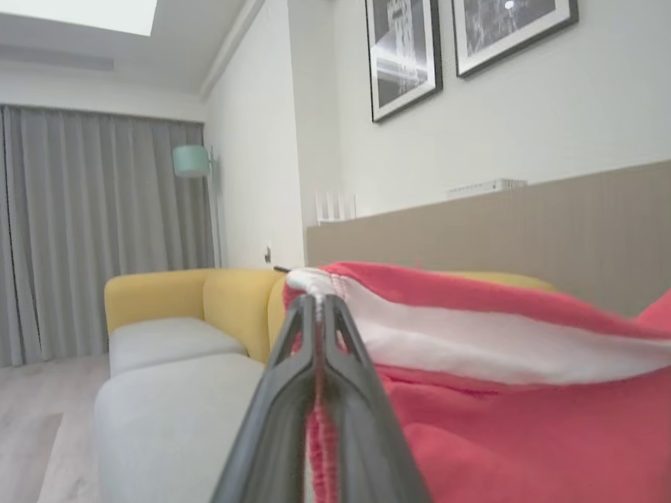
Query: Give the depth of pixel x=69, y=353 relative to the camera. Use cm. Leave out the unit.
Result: 287.7
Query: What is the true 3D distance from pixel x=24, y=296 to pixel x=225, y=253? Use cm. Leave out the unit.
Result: 157.9
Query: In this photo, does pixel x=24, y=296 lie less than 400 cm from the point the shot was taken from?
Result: Yes.
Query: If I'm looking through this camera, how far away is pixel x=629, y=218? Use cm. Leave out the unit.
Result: 77.3
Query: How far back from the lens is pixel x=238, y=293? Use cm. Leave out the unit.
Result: 190.2
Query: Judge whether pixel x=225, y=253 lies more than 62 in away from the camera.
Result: Yes.
